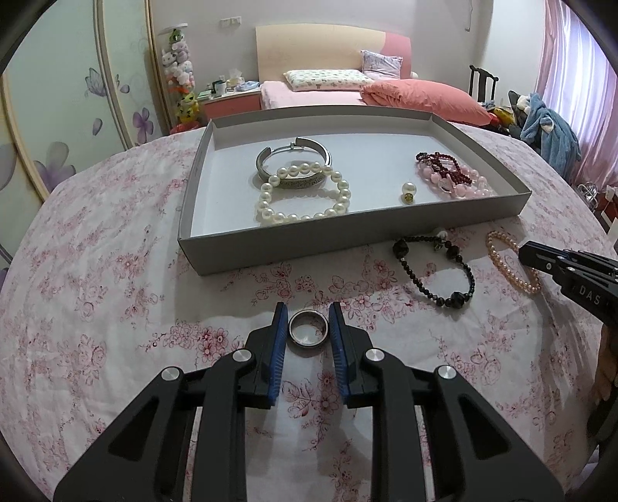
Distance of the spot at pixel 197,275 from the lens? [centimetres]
14.6 centimetres
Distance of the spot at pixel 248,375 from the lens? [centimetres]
7.0 centimetres
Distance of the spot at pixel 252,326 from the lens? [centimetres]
12.5 centimetres
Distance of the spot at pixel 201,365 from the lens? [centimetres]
10.9 centimetres
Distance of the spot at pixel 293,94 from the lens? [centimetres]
140.3 centimetres
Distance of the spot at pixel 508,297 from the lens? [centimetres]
13.2 centimetres
